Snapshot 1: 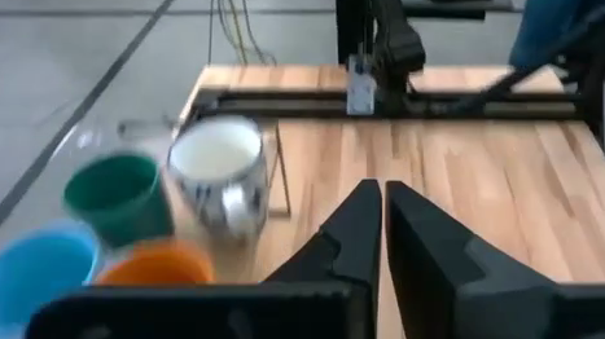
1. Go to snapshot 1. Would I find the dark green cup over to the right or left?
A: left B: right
A
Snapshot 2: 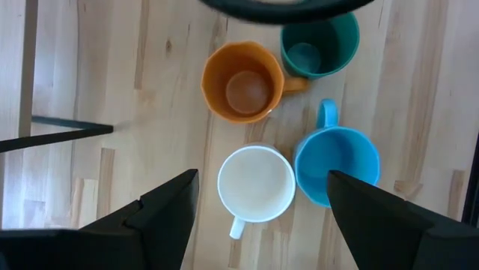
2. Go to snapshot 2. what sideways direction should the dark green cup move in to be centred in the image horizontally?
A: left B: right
A
